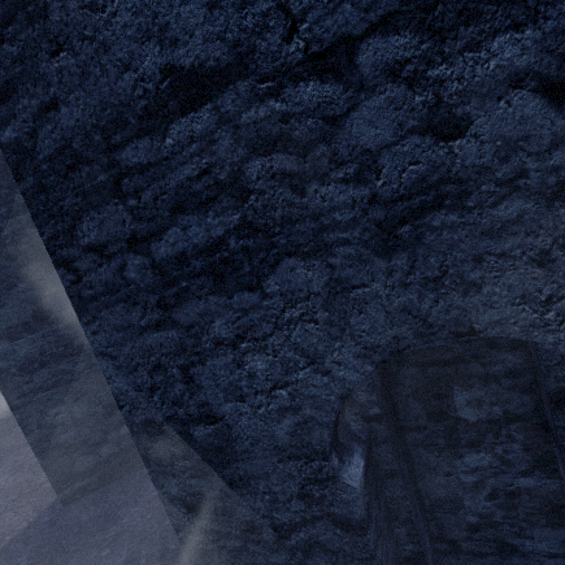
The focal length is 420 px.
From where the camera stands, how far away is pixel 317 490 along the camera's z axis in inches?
76.7

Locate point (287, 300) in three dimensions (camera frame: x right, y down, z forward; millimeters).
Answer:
(22, 82, 1760)

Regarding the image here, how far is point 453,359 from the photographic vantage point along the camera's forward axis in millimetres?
2362

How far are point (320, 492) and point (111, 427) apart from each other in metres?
4.39

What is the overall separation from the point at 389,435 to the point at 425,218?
1418mm

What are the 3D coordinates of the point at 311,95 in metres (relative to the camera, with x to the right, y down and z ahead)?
(0.10, -0.67, 1.54)

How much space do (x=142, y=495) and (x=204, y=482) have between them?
3.45 m

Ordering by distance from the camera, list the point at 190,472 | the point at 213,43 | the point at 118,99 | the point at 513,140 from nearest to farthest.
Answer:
the point at 513,140 → the point at 213,43 → the point at 118,99 → the point at 190,472

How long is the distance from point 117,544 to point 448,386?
12.7ft

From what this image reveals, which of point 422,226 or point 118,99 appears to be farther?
point 118,99

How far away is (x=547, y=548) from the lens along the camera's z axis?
2.46 meters

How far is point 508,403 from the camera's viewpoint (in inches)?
91.6

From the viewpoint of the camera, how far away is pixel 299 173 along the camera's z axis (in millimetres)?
1620

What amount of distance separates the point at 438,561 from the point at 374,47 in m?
3.06

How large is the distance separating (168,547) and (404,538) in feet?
8.30

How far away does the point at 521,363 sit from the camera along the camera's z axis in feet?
7.40

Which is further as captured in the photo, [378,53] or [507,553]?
[507,553]

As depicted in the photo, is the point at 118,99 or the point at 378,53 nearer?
the point at 378,53

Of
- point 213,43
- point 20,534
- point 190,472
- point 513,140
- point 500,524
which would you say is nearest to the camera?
point 513,140

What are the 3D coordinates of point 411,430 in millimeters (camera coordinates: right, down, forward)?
(805, 932, 2544)

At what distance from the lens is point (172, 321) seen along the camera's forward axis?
6.45 feet

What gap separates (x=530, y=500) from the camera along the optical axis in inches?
95.2

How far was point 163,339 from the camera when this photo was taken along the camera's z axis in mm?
2008
